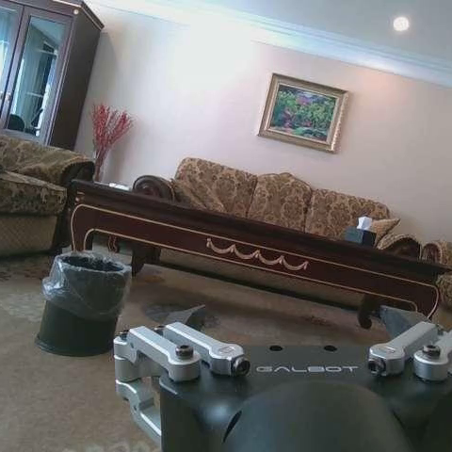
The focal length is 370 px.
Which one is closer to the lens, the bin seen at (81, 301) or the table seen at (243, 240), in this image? bin
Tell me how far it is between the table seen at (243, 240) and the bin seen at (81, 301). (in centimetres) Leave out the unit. 71.8
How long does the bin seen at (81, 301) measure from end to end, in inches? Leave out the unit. 13.9
